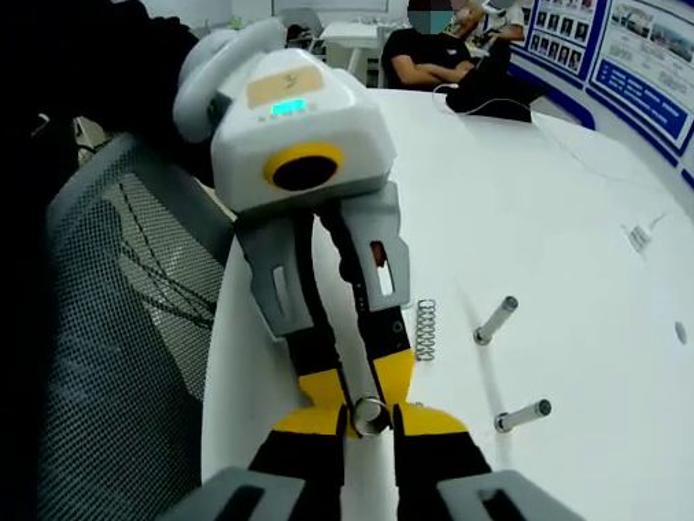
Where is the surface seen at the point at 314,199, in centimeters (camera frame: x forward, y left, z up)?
(13.3, 1.5, 2.8)

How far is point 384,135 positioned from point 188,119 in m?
0.073

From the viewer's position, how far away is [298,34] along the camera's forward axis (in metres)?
2.849

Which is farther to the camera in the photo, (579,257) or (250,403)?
(579,257)

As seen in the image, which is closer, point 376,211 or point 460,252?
point 376,211

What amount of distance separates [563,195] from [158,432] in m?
0.580

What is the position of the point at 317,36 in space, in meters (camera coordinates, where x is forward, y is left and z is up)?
(2.608, 0.403, 2.597)

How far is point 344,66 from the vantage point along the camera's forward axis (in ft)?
7.228

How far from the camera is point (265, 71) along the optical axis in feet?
0.274

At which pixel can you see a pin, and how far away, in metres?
(495, 320), 0.189 metres

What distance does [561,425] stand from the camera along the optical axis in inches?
6.33

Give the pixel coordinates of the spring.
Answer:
(369, 414)

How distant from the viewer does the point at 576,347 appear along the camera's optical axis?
0.670 feet

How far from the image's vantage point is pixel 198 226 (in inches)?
10.65

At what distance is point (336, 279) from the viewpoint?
26.0 cm

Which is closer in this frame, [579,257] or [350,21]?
[579,257]

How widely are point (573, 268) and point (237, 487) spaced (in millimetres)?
367

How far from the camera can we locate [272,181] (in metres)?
0.096

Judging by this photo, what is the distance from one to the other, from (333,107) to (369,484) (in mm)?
210
